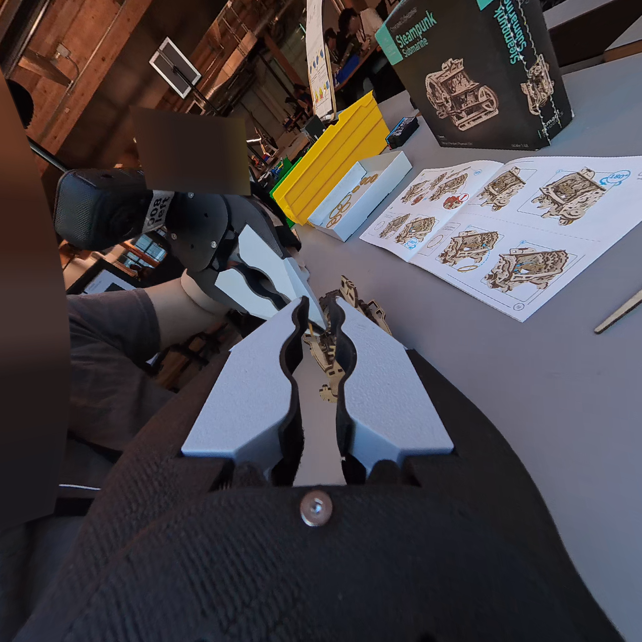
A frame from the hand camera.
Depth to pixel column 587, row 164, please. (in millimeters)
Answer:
215
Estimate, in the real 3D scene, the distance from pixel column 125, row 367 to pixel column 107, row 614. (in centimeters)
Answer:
39
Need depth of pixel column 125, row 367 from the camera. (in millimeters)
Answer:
354
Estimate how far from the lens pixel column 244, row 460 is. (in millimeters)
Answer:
64
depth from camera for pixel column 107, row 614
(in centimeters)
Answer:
4
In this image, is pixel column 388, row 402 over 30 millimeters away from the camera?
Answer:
Yes
